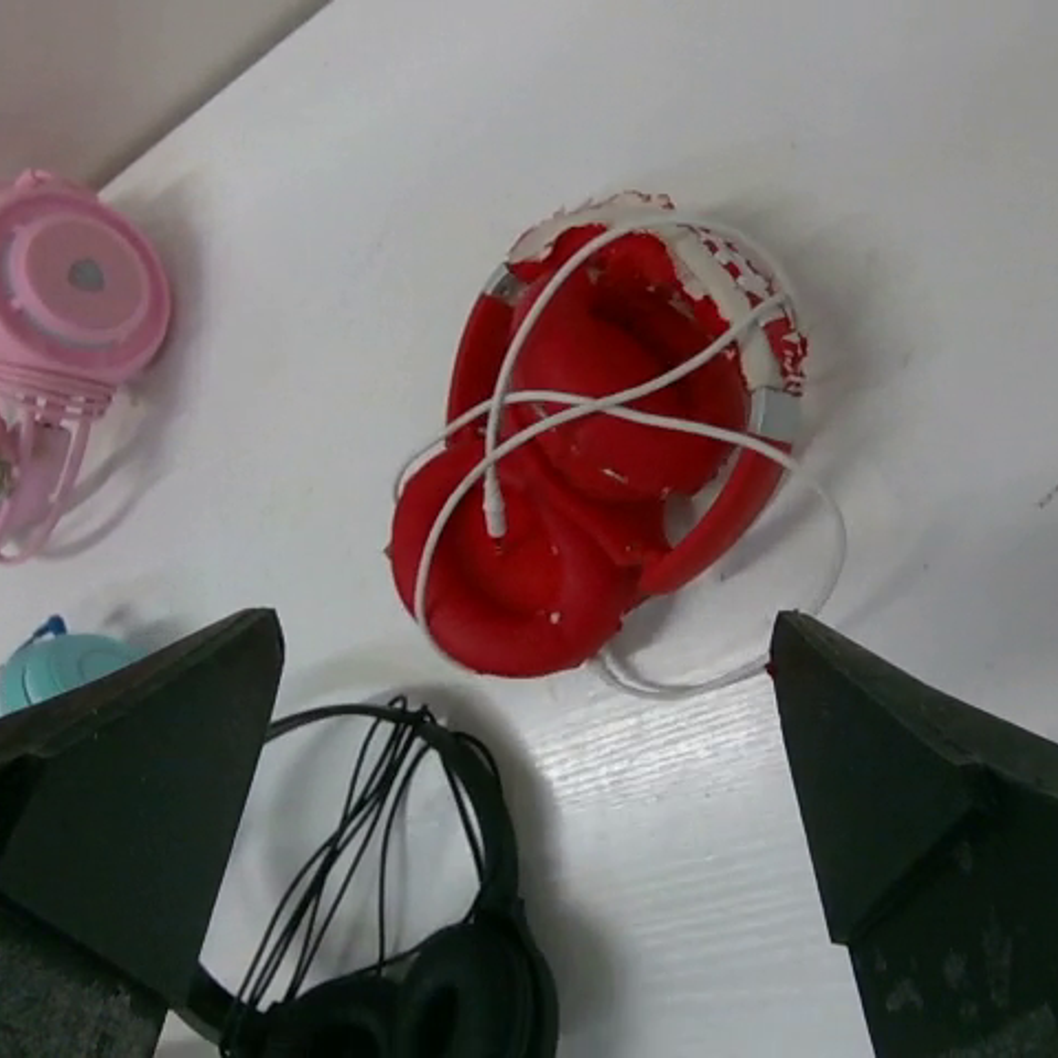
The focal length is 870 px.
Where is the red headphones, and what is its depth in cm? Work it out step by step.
Position in the image: (635, 281)
Edges: (517, 674), (694, 218)
Size in the image = sqrt((694 - 517)^2 + (674 - 218)^2) = 489 px
Physical size ≈ 16.3 cm
Distance = focal length * physical size / size in the image = 870 * 16.3 / 489 = 29.0 cm
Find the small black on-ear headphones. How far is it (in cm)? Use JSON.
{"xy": [470, 992], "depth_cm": 29.8}
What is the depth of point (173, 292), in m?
0.48
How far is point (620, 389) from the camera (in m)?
0.26
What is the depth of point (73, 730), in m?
0.09
